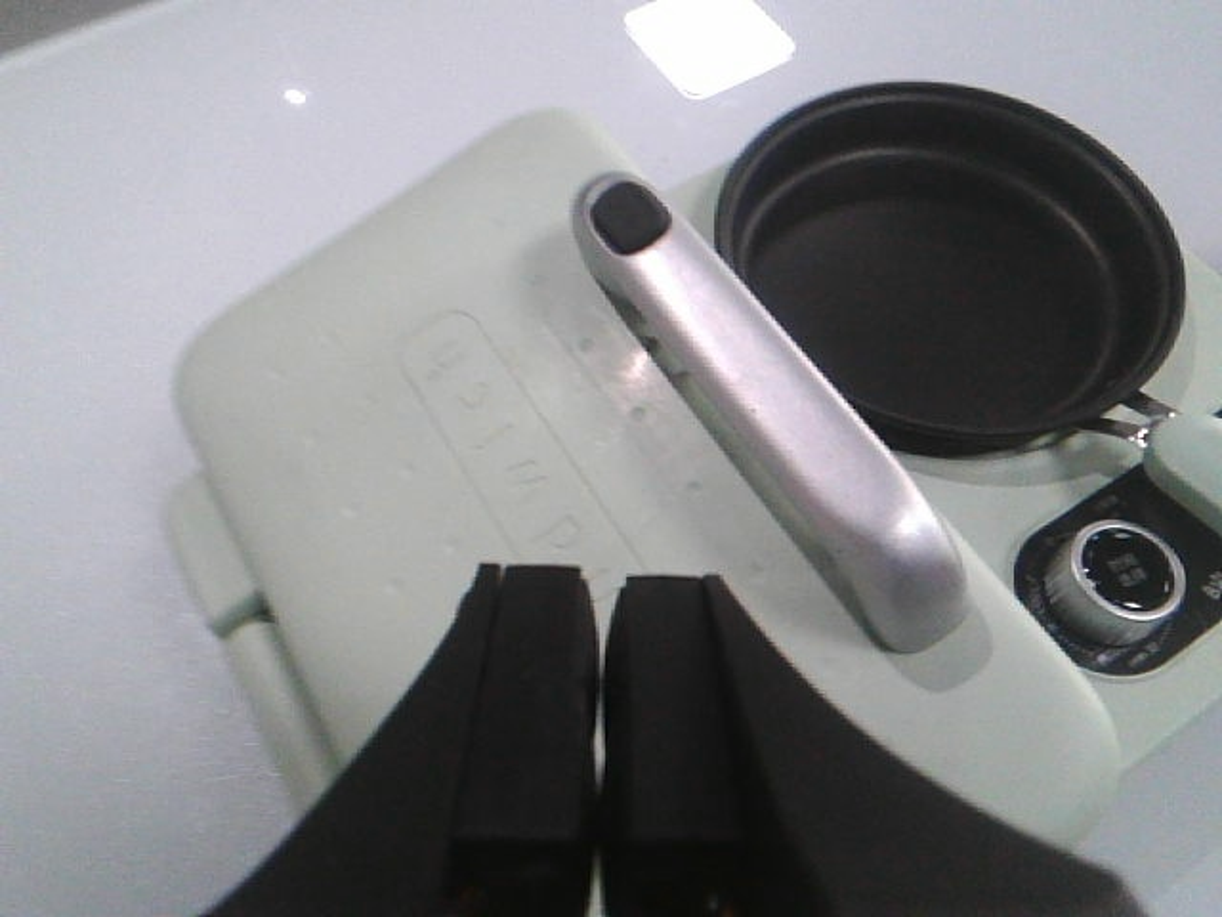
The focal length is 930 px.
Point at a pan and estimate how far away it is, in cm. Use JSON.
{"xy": [961, 256], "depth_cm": 37.2}
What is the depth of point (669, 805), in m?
0.08
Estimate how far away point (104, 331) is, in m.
0.43
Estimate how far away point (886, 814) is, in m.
0.07
